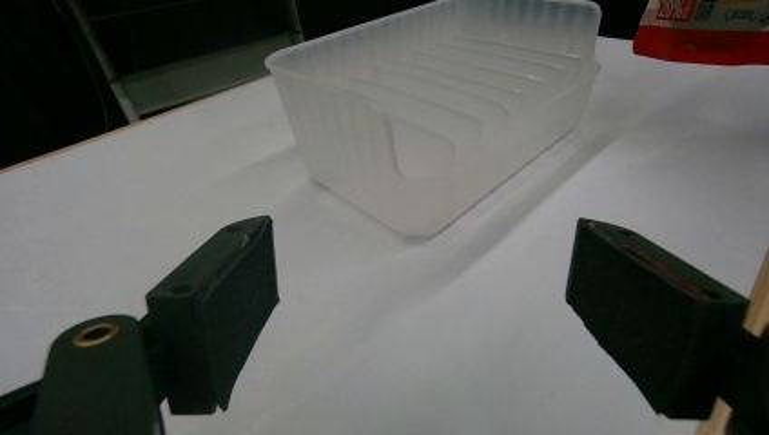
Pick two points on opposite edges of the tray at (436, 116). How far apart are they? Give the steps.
True size ≈ 24.1 cm
Edge pixels: (303, 159), (597, 67)
Apparent size = √((597 - 303)² + (159 - 67)²) = 308 px
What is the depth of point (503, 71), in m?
0.305
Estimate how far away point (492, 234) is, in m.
0.248
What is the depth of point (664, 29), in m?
0.272
